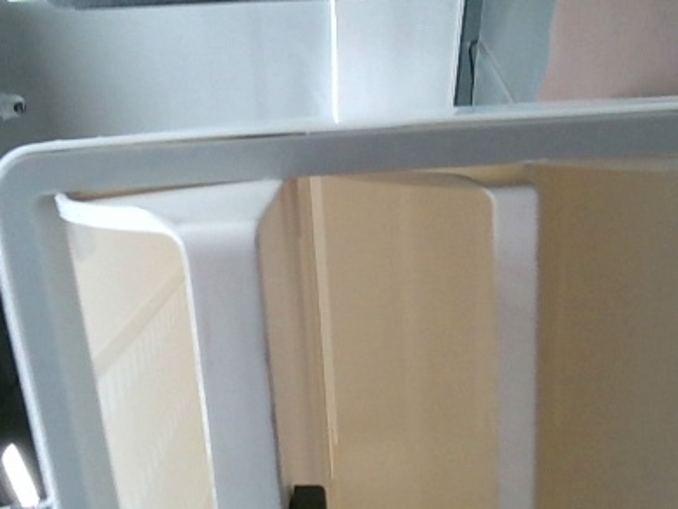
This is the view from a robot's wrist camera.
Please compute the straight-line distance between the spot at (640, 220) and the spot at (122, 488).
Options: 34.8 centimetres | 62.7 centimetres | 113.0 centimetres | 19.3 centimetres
19.3 centimetres
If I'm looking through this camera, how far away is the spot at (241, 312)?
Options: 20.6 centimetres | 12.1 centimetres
12.1 centimetres
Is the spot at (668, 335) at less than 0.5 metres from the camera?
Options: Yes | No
Yes
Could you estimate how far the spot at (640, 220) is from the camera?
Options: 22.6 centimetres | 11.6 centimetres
22.6 centimetres
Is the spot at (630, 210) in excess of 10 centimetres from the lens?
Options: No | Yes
Yes
